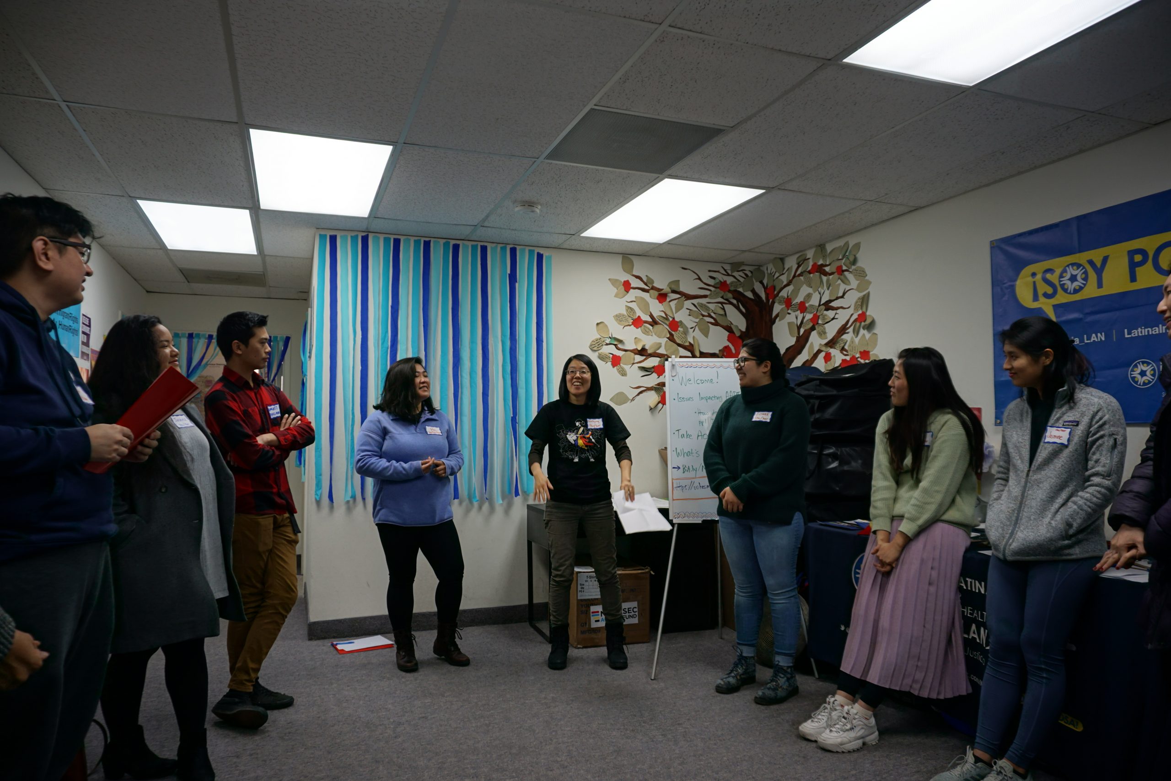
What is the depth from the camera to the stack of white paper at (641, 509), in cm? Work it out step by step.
Opposite edges: (613, 492), (670, 529)
Actual span across the view ≈ 37.8 cm
Apparent span = √((670 - 613)² + (529 - 492)²) = 68 px
Focal length ≈ 720 px
Distance from the camera = focal length · actual span / apparent span = 720 · 37.8 / 68 = 400.2 cm
